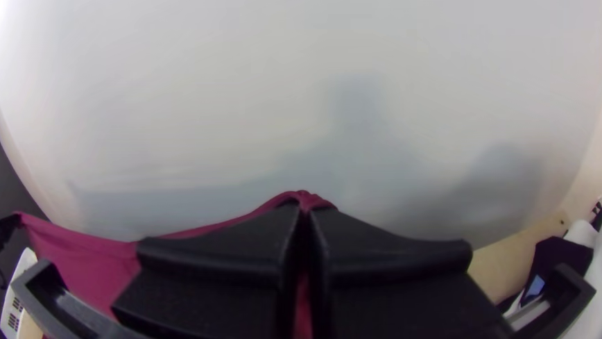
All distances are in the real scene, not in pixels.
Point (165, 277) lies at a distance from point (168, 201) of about 40.6 cm.
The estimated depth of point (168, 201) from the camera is 38.2 cm.
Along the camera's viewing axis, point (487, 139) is 25.7 cm out.
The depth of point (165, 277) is 3.9 cm.
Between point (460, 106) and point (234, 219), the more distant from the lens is point (234, 219).
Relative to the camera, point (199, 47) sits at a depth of 21.3 cm.
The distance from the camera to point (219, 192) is 35.0 cm.
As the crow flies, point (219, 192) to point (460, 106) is 35.5 cm.
